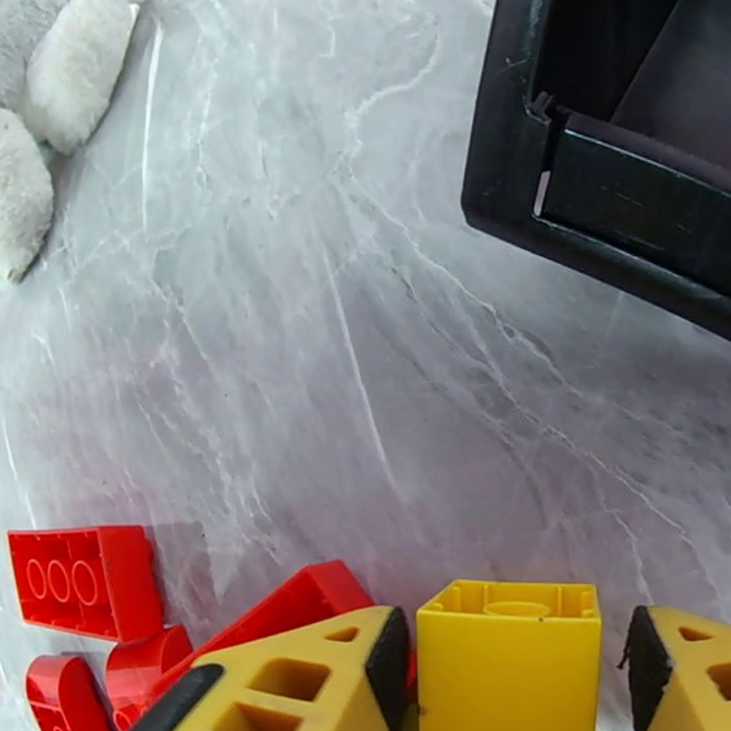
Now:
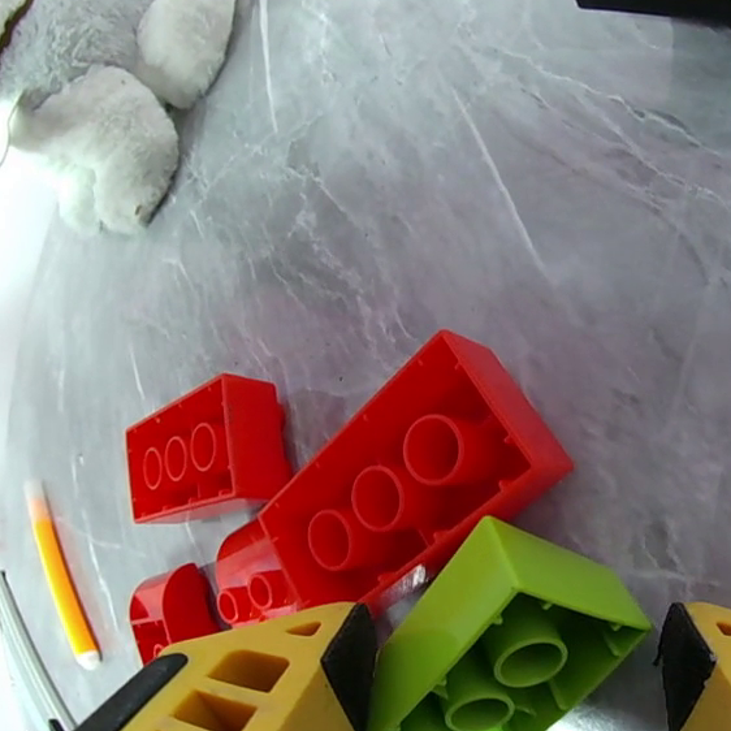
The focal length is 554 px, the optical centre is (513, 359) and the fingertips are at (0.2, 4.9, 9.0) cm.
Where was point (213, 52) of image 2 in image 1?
[98, 98]
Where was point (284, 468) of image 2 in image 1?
[156, 604]
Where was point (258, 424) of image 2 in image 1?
[132, 570]
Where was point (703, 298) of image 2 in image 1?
[540, 540]
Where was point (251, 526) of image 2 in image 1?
[135, 649]
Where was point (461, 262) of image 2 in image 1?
[316, 455]
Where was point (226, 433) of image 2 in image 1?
[106, 581]
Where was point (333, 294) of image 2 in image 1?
[194, 448]
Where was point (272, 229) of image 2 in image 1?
[136, 350]
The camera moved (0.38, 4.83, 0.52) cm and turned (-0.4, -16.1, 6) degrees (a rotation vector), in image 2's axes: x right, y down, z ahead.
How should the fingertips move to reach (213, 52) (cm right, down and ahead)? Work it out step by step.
Match in image 1: (98, 98)
Lens distortion: too large to triangulate
Depth ≈ 19.9 cm
Right of the camera ≈ -14.3 cm
Down from the camera ≈ -14.6 cm
From the fingertips = (right, down, depth) - fingertips = (-14.3, -14.6, 19.9) - (0.2, 4.9, 9.0) = (-14.5, -19.5, 10.9) cm
Between the fingers? no
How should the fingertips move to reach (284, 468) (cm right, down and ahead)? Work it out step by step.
Match in image 1: (156, 604)
Lens distortion: too large to triangulate
Depth ≈ 13.5 cm
Right of the camera ≈ -6.1 cm
Down from the camera ≈ 2.9 cm
From the fingertips = (right, down, depth) - fingertips = (-6.1, 2.9, 13.5) - (0.2, 4.9, 9.0) = (-6.3, -2.0, 4.5) cm
Between the fingers? no
